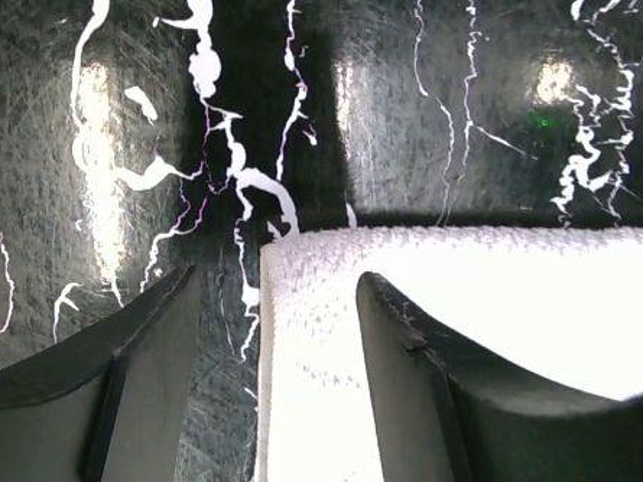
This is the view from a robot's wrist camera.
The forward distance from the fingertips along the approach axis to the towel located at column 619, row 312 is 1.1 cm.
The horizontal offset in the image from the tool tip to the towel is 11.0 cm to the right.
